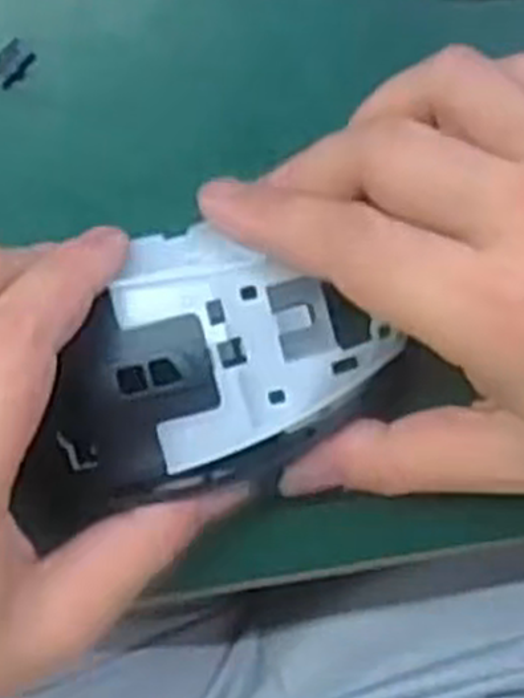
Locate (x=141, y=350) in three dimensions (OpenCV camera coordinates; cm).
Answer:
(-3.1, 0.1, 27.8)

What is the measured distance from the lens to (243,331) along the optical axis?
28.1 cm

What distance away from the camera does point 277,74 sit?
0.308 m

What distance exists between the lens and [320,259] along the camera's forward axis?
26.2cm

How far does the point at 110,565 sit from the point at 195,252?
0.087m

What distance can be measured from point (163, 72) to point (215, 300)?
0.071m

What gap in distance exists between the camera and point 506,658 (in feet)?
1.297

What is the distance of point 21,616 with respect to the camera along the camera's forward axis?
0.274 meters

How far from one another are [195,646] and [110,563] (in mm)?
166

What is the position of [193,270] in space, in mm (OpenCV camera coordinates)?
(-18, -21, 285)

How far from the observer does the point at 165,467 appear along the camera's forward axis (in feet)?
0.927

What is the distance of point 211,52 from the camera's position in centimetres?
30.3

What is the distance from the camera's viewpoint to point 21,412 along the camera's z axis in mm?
257

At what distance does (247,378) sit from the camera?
28.1 centimetres

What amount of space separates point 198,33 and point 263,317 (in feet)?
0.276

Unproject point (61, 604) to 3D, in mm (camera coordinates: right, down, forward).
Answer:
(-53, 67, 278)

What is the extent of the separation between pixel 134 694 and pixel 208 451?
0.593 ft
